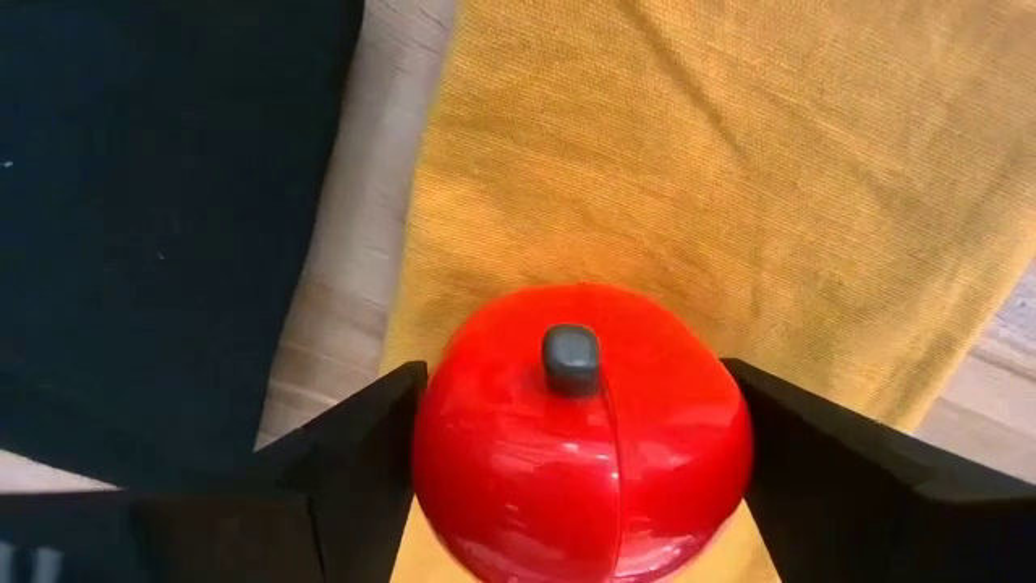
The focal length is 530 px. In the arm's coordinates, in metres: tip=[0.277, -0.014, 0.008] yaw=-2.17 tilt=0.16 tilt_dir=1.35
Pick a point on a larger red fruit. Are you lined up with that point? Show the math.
Larger red fruit: at (585, 438)
Going straight down, the gripper lands at: (578, 382)
Error right in the image: about 0.003 m
Error up in the image: about 0.013 m (measured in the arm's xy plane; from this camera angle, the point appears below the landing spot)
Image right, in the arm's axes = (cos(yaw), sin(yaw)) = (cos(-2.17), sin(-2.17)) = (-0.564, -0.826)
Image up, in the arm's axes = (-sin(yaw), cos(yaw)) = (0.826, -0.564)
Move = error right * image right + error up * image up = 0.003 * (-0.564, -0.826) + 0.013 * (0.826, -0.564) = (0.009, -0.010) m
Target = tip + move = (0.277, -0.014) + (0.009, -0.010) = (0.286, -0.024) m
Length of the move = sqrt(0.009^2 + (-0.010)^2) = 0.013 m
Lined up (within 0.02 m)? 0.013 < 0.02, so yes
